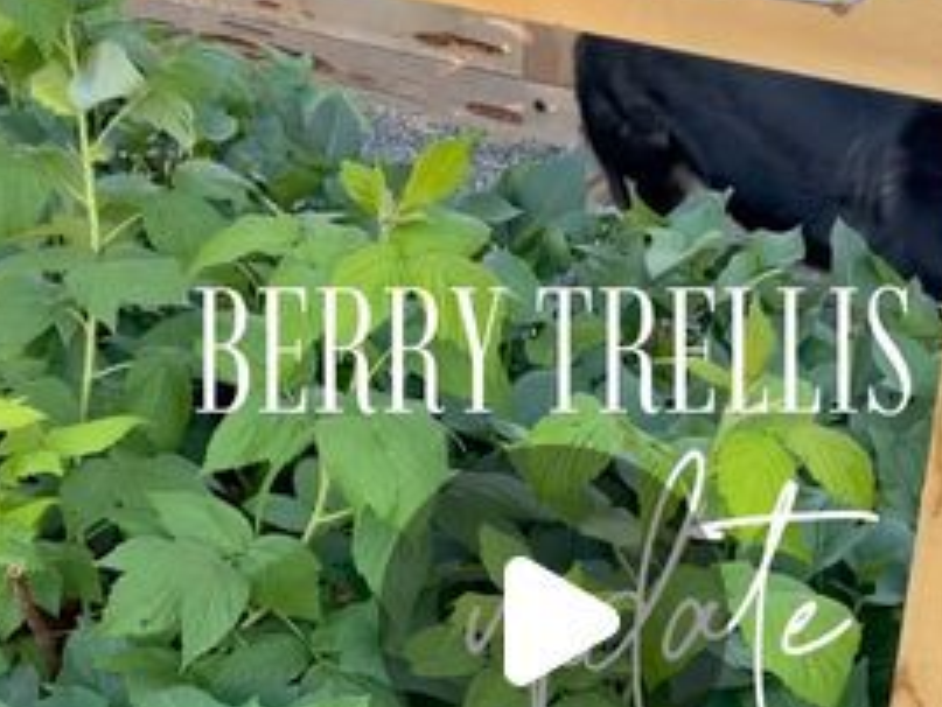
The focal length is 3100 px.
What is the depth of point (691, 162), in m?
3.247
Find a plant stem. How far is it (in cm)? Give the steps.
Pixel: (92, 232)
Edge pixels: (71, 33), (85, 418)
Size in the image = √((85 − 71)² + (418 − 33)²) = 385 px
Actual size ≈ 24.5 cm
Depth = focal length × actual size ÷ size in the image = 3100 × 24.5 ÷ 385 = 197.3 cm
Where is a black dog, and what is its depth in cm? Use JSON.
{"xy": [782, 152], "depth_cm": 315.4}
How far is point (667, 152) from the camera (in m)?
3.278
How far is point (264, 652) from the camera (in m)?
1.881
